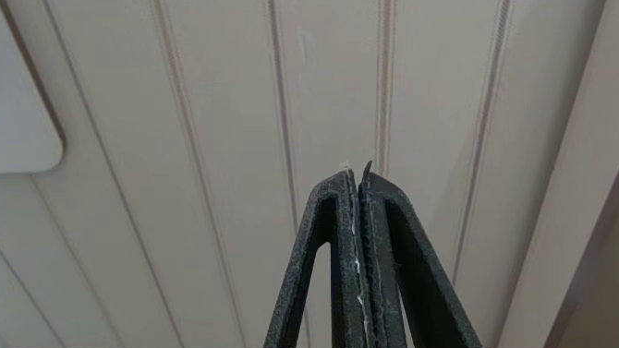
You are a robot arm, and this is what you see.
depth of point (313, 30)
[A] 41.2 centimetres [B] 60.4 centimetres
[B]

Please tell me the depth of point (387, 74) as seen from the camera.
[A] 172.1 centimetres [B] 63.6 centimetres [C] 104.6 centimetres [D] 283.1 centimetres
[B]

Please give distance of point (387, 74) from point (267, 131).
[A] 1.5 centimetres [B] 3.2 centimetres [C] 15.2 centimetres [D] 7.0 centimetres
[C]

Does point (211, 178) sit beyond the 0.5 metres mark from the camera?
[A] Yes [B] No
[A]

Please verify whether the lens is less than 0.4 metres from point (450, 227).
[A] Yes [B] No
[B]

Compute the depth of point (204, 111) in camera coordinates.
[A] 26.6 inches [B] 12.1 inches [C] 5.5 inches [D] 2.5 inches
[A]

